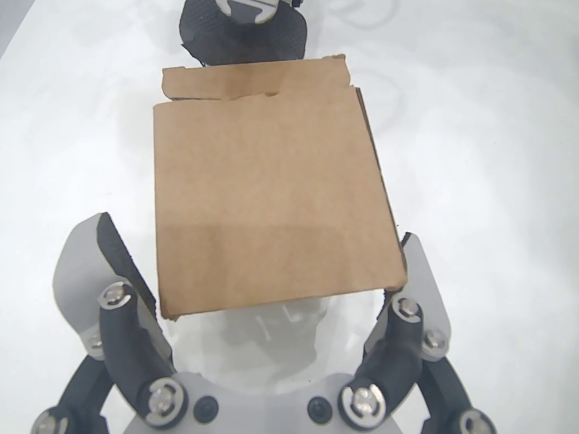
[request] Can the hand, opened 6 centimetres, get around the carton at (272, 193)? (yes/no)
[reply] no
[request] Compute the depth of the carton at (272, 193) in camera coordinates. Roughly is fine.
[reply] Looking through the camera, the carton at (272, 193) is about 10 centimetres away.
